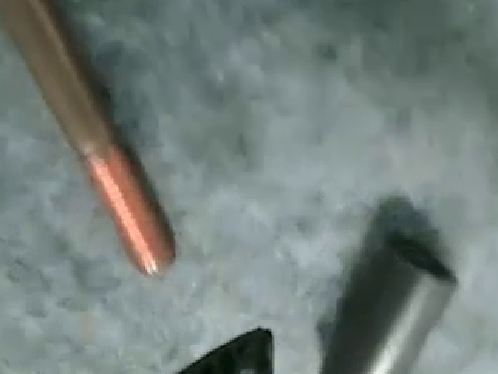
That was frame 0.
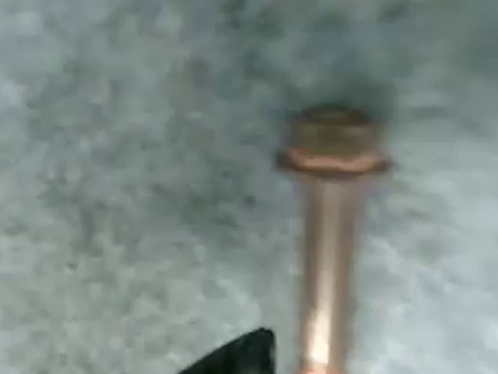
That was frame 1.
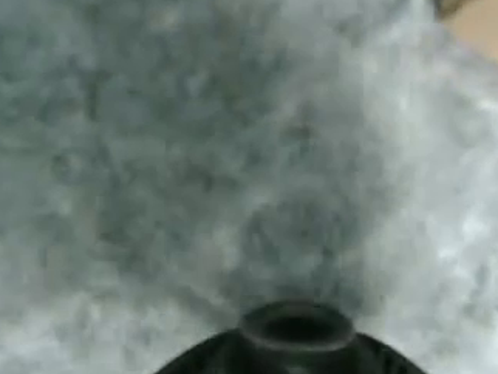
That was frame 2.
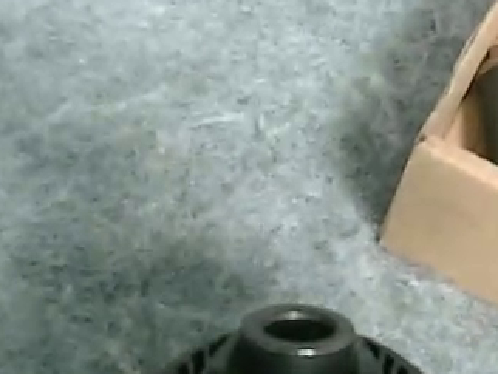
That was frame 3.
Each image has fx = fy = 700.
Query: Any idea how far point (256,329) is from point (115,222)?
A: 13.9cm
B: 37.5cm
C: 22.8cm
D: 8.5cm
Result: D
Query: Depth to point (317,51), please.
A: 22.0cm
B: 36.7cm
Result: A
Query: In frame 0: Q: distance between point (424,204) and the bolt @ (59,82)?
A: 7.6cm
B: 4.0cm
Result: A
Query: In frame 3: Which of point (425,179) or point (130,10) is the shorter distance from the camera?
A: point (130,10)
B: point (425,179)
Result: B
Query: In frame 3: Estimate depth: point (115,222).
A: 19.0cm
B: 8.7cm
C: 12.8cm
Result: A
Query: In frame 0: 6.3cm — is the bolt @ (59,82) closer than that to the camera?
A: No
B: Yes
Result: A
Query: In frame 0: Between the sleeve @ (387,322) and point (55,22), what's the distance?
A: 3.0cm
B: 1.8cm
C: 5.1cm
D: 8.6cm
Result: D
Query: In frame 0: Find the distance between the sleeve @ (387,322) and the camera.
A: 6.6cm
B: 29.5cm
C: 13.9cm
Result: C
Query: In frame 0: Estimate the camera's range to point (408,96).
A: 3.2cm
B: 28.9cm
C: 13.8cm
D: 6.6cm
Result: C
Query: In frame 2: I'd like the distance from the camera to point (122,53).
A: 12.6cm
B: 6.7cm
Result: A
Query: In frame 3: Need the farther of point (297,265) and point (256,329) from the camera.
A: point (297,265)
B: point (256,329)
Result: A
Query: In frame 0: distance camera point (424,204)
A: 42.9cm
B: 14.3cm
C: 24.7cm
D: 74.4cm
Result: B
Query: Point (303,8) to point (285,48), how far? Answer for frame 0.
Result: 0.8cm
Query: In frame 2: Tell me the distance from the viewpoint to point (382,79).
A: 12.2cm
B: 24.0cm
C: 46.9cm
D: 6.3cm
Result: A
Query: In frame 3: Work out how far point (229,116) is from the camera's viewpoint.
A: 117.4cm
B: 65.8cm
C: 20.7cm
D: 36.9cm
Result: C
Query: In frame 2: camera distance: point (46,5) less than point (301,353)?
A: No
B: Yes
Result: A
